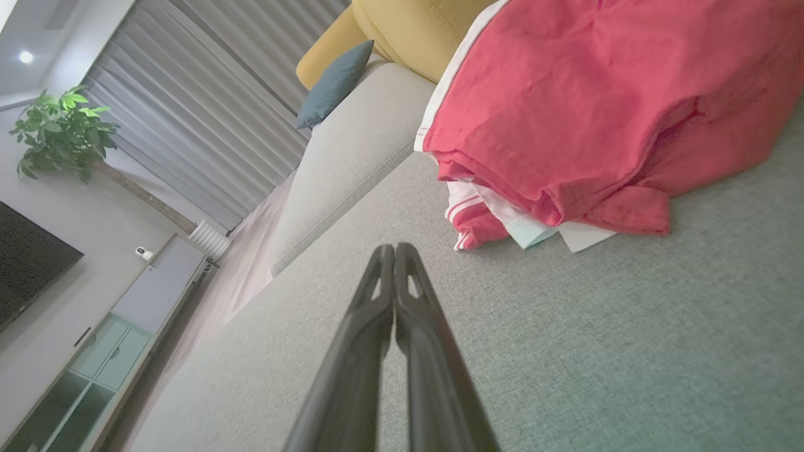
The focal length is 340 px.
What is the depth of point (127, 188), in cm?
333.0
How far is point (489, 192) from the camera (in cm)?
23.8
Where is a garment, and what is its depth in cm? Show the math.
Location: (608, 94)
Endpoints: (485, 23), (768, 153)
Span in pixels = √((768 − 485)² + (153 − 23)²) = 311 px
Physical span ≈ 17.2 cm
Distance from the camera = focal length × physical span ÷ span in pixels = 340 × 17.2 ÷ 311 = 18.8 cm
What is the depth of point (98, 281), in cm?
262.4
